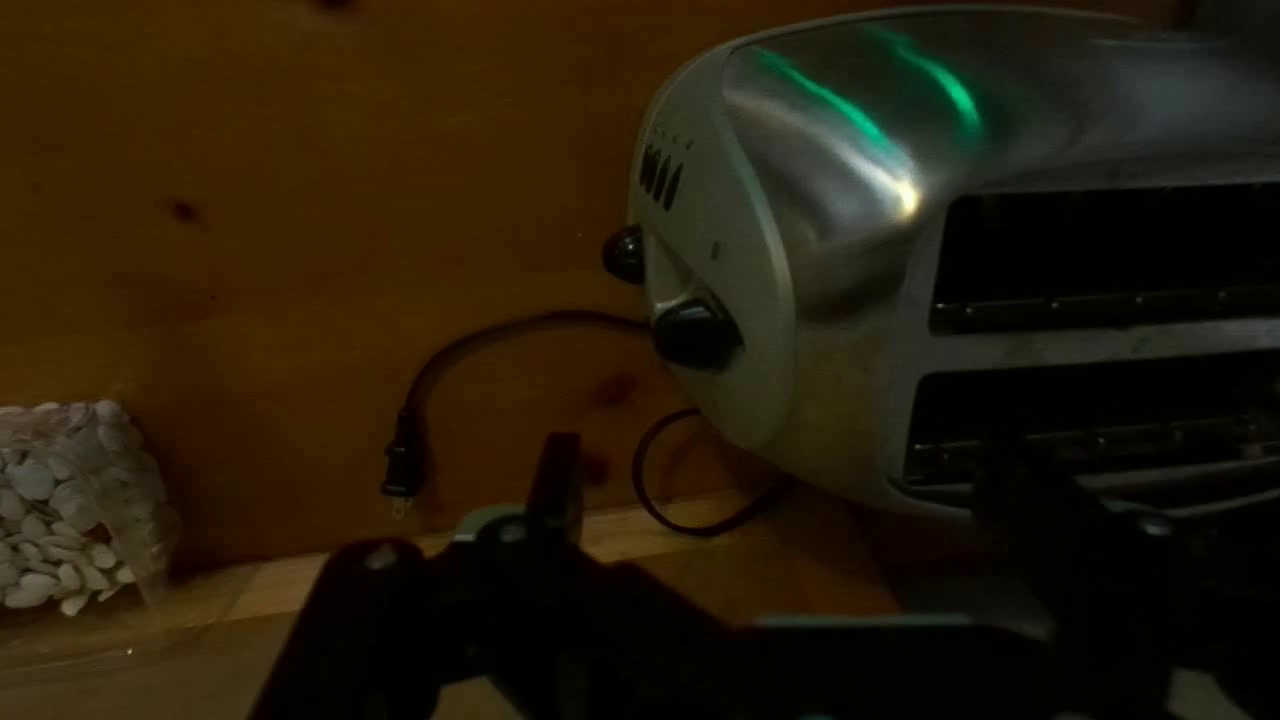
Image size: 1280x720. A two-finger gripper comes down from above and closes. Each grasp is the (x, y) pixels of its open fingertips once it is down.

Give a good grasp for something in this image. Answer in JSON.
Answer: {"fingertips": [[368, 457], [446, 464]]}

